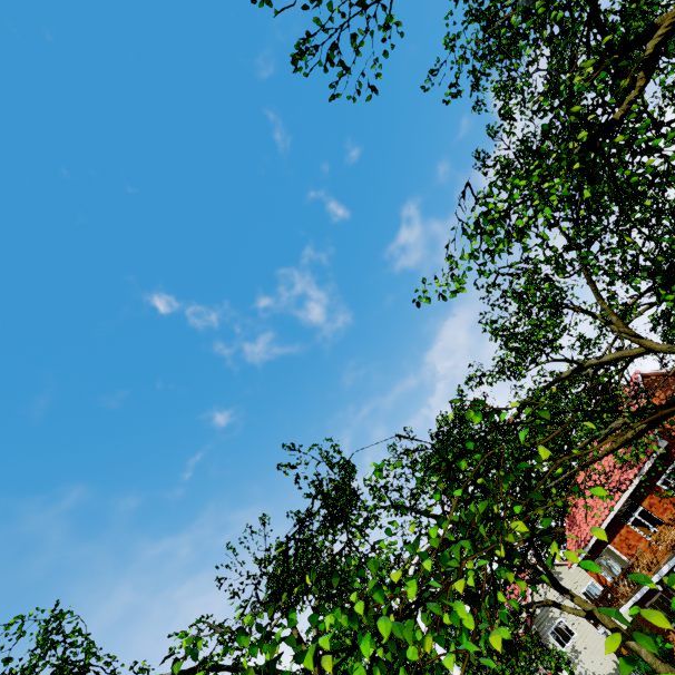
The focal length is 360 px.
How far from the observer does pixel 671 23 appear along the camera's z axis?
4391 mm

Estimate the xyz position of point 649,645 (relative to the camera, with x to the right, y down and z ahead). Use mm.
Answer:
(1606, 1583, 1832)

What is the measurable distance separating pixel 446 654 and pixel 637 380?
27.4m

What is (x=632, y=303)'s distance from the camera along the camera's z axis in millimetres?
12830

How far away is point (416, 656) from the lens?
2315 mm

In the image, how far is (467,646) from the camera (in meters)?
2.03

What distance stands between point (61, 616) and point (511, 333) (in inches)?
658

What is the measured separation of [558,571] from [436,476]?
40282mm

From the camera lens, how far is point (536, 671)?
11830mm

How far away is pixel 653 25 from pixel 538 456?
5.90m

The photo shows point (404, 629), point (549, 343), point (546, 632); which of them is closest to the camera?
point (404, 629)

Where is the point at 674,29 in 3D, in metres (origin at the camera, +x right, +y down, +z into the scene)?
(4.19, -3.83, 4.43)

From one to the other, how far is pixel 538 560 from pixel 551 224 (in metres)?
14.8

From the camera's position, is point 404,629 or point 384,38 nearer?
point 404,629

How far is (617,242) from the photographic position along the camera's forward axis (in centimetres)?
605

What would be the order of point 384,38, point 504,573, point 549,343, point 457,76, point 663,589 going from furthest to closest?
point 663,589
point 549,343
point 457,76
point 384,38
point 504,573

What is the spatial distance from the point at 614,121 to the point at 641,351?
432 inches

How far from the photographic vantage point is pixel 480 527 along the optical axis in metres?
2.79

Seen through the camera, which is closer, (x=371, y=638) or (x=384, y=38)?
(x=371, y=638)

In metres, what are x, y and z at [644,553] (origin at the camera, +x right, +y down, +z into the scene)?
(15.79, 11.09, 18.35)

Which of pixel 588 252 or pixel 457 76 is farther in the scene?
pixel 457 76

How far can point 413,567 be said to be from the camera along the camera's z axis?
30.7ft

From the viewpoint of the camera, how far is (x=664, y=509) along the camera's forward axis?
19.6 meters
